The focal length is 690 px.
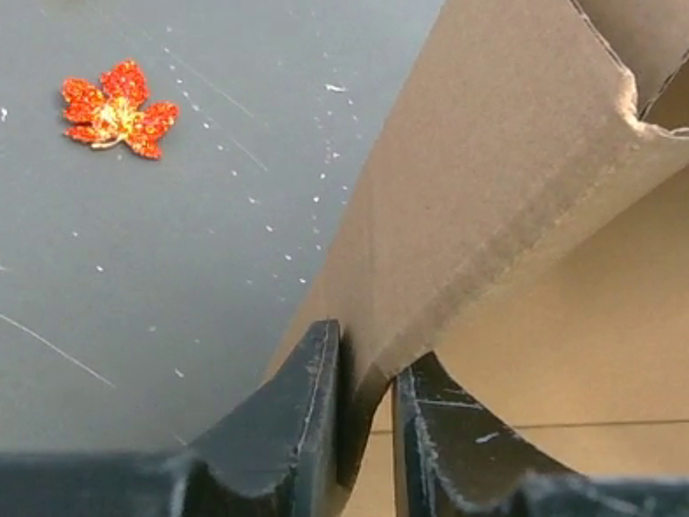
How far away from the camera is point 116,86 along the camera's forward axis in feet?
0.934

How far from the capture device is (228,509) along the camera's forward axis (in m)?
0.044

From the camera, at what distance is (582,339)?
219 mm

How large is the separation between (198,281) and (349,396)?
0.490ft

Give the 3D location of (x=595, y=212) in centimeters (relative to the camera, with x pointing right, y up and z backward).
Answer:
(3.2, 0.6, -8.6)

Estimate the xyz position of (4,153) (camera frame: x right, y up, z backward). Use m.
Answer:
(-0.126, 0.039, -0.255)

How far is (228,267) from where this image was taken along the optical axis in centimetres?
26.8

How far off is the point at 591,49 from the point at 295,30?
0.311 metres

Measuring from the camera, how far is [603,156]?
0.256ft

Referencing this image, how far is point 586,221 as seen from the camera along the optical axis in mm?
88

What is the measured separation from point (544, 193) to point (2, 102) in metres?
0.247

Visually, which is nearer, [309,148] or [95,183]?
[95,183]

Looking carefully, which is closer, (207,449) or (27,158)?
(207,449)

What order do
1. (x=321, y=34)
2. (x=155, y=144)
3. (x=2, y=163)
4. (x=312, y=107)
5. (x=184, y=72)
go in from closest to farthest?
(x=2, y=163)
(x=155, y=144)
(x=184, y=72)
(x=312, y=107)
(x=321, y=34)

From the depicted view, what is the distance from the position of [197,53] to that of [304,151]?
7.2cm

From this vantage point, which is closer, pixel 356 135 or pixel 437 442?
pixel 437 442

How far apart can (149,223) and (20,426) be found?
0.294 ft

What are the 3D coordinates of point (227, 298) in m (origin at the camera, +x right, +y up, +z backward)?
(-0.044, -0.015, -0.260)

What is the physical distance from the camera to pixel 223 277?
0.867 feet

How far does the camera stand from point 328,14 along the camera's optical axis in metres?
0.396

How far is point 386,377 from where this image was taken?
115 millimetres

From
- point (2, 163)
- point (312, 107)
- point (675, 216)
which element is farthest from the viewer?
point (312, 107)

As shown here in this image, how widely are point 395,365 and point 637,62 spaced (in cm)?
5.8
